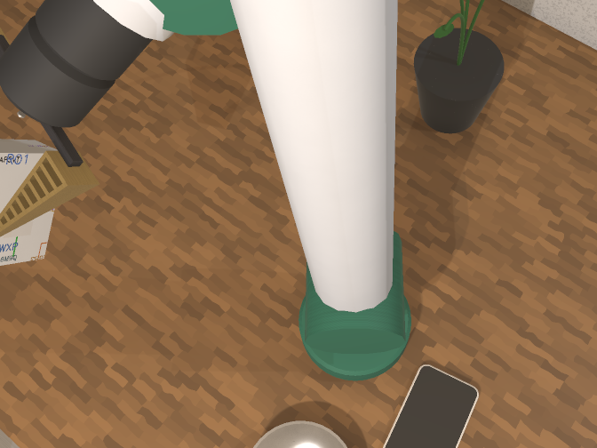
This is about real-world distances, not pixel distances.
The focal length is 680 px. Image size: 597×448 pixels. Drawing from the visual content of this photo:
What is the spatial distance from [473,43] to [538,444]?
0.478m

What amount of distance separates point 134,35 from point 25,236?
230mm

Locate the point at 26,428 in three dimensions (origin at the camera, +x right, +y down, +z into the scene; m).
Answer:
(-0.307, 0.230, 0.786)

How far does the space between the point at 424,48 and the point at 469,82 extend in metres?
0.073

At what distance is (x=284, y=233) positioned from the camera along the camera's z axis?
86.2 cm

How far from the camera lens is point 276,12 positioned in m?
0.272

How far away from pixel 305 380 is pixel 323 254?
317 mm

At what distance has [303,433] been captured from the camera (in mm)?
744

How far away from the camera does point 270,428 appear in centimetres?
76.4

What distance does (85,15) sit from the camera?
40.0cm

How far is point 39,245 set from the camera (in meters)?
0.579

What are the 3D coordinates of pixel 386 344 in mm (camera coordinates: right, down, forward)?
(86, 118, 668)

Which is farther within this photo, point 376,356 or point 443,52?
point 443,52

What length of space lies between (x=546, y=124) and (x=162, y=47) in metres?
0.551

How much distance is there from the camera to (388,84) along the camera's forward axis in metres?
0.344

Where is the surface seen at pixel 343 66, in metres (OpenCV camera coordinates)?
(0.020, -0.070, 0.302)

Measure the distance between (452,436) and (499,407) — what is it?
0.211 ft

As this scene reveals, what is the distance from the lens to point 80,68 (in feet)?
1.373

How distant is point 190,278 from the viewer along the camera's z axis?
33.31 inches
